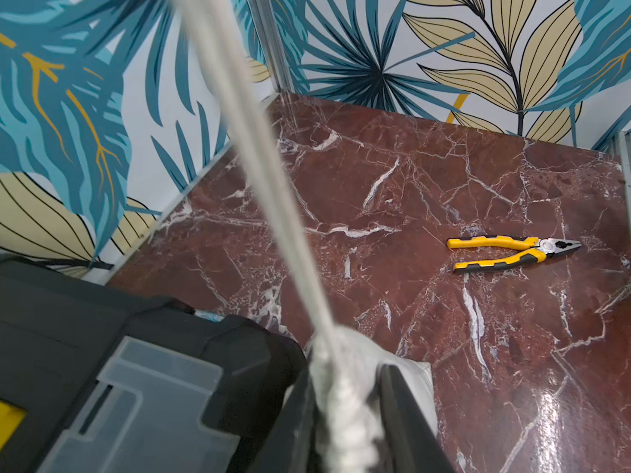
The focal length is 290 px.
1. How far should I advance the hand so its fingertips are level with the handle at <534, 255>? In centimeters, please. Reply in plain English.
Roughly 27 centimetres ahead of the tips.
2. The handle at <534, 255>: left or right of the hand? Reply in plain English.
Right, judging by the image.
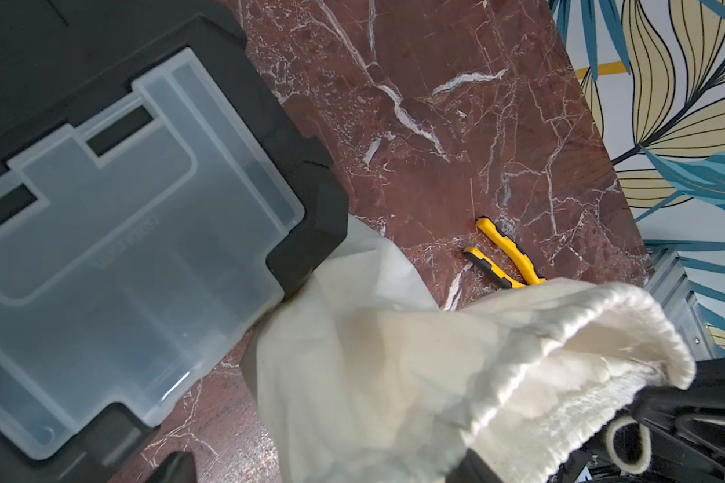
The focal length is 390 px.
3. How far should I advance the hand so its fingertips are level with the labelled toolbox at <47, 207>? In centimeters, please. Reply in plain English.
Roughly 6 centimetres ahead of the tips.
4. The labelled toolbox at <47, 207>: left or right of the hand? Reply in plain English.
Left, judging by the image.
